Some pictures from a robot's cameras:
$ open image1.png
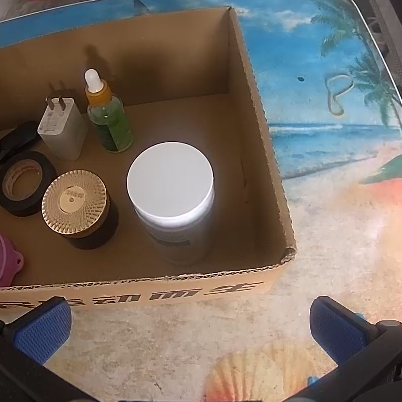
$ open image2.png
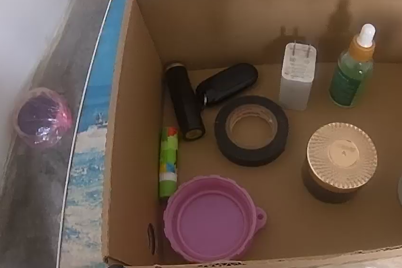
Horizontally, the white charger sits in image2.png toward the right.
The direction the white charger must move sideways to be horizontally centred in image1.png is right.
